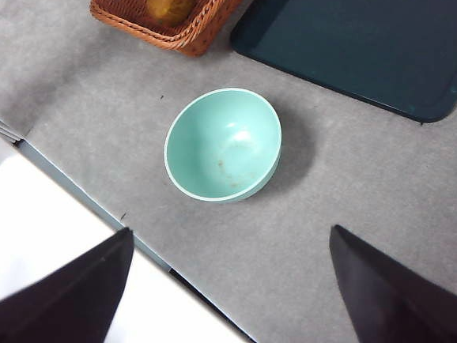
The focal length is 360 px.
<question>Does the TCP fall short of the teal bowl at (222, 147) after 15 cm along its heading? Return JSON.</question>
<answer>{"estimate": true}</answer>
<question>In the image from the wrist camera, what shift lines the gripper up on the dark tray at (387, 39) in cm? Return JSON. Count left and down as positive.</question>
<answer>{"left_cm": -16.9, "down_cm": -4.6}</answer>
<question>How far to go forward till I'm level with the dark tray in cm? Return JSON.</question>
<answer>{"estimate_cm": 30.1}</answer>
